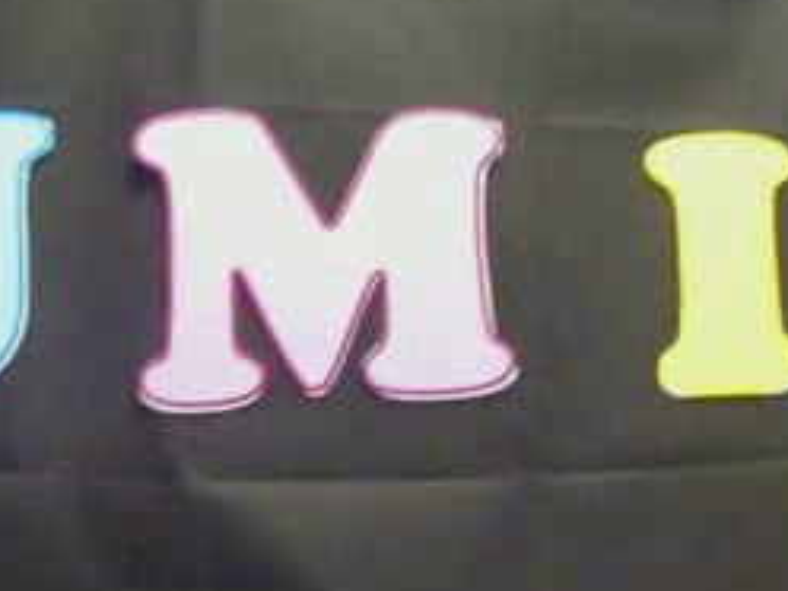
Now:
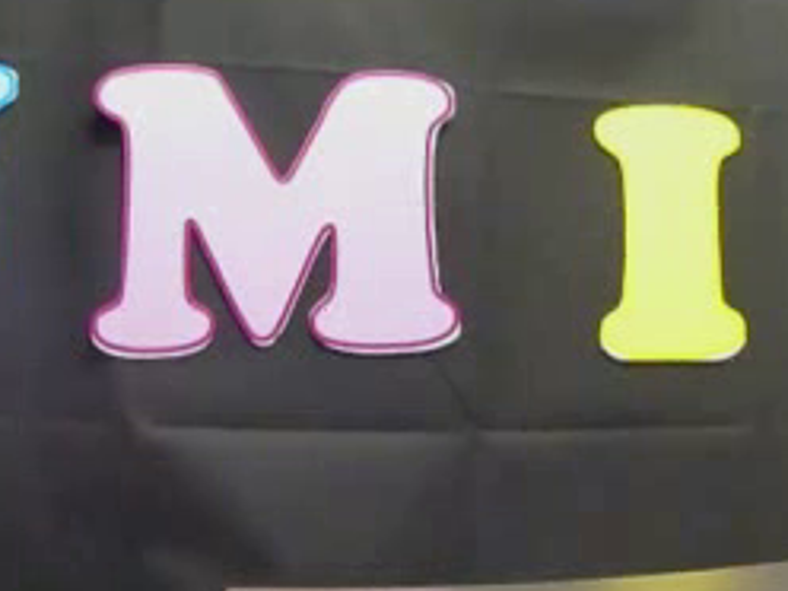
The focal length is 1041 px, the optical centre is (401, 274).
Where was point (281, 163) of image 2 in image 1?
[327, 208]
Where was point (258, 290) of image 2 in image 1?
[309, 340]
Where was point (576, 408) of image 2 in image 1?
[637, 447]
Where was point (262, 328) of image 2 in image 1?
[314, 379]
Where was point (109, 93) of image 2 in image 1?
[147, 141]
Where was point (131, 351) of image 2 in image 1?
[181, 405]
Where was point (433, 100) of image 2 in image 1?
[480, 136]
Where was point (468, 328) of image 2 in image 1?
[525, 371]
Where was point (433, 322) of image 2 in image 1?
[489, 366]
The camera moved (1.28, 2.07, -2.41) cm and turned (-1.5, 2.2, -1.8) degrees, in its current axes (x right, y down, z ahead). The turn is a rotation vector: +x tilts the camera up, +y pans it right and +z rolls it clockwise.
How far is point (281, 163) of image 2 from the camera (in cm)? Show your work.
Same point in image 1: (327, 208)
Lens distortion: too large to triangulate
Depth ≈ 100.3 cm
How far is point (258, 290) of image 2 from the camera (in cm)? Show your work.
Same point in image 1: (309, 340)
Lens distortion: too large to triangulate
Depth ≈ 98.3 cm
